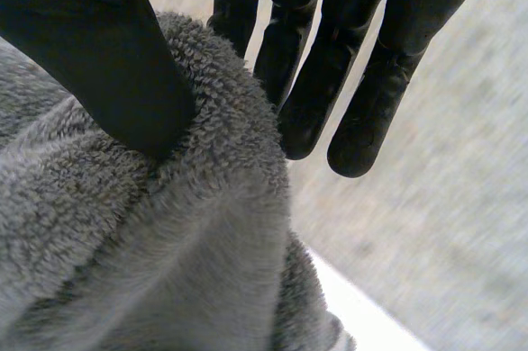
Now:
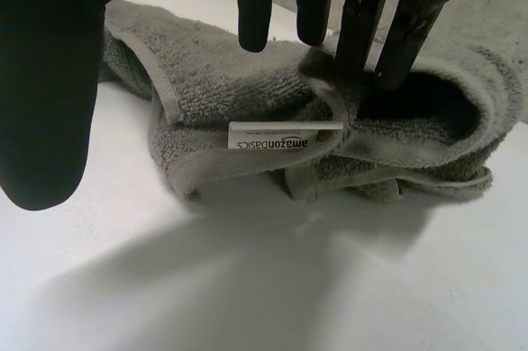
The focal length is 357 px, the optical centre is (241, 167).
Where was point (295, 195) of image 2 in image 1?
out of view
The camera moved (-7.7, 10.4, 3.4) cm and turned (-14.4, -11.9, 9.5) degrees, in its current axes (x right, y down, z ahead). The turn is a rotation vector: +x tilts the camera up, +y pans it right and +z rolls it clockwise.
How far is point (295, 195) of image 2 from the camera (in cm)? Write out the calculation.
Match in image 1: out of view, so can't triangulate
Depth by eye ≈ 32.3 cm
